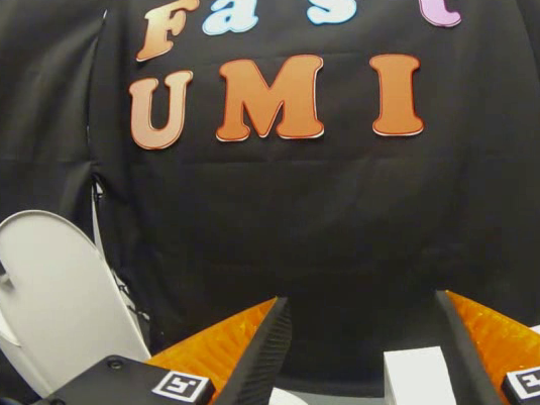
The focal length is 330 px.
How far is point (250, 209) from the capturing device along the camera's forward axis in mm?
1140

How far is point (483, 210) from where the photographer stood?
0.90 m

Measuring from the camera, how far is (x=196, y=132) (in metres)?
1.19

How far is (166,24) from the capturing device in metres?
1.22

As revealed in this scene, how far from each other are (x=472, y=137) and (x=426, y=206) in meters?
0.30

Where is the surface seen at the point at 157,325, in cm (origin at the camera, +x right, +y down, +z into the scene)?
(-61.8, 71.9, 153.9)

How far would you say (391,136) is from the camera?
97.1 centimetres

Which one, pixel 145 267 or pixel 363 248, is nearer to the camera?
pixel 363 248

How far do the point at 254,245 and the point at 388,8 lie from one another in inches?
42.71

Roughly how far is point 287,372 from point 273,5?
5.476 ft

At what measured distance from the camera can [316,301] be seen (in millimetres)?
1106

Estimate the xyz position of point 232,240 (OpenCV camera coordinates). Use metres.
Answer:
(-0.138, 0.157, 1.183)

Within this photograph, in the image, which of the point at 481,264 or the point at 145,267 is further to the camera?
the point at 145,267

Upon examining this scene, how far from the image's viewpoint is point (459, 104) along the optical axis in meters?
0.89

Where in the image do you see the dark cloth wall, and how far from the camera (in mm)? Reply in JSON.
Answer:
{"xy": [336, 215], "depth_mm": 1040}

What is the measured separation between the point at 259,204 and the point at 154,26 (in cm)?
102.7

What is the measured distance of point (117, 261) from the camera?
1528mm

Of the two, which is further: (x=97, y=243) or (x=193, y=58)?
(x=97, y=243)
